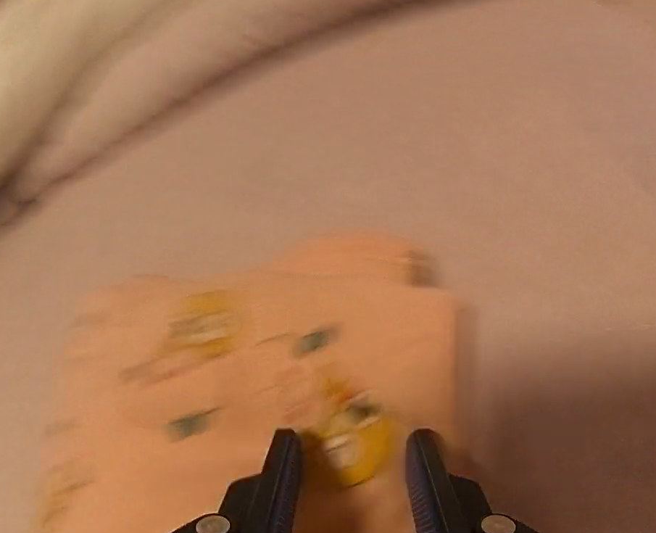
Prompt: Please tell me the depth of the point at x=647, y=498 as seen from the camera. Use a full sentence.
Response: The point at x=647, y=498 lies at roughly 3.2 in from the camera.

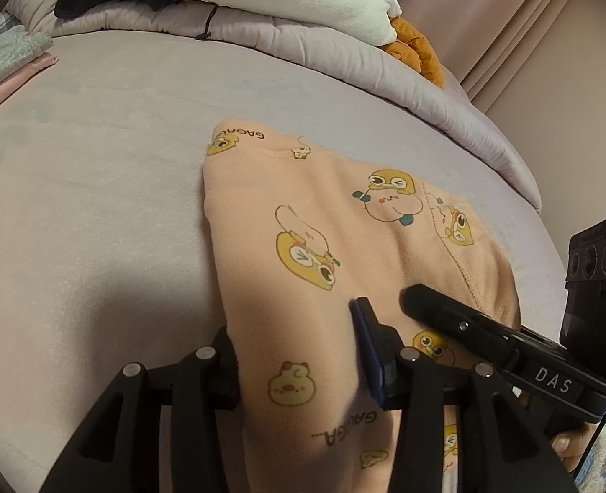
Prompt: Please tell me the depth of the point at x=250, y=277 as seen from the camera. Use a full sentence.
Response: The point at x=250, y=277 lies at roughly 3.7 in from the camera.

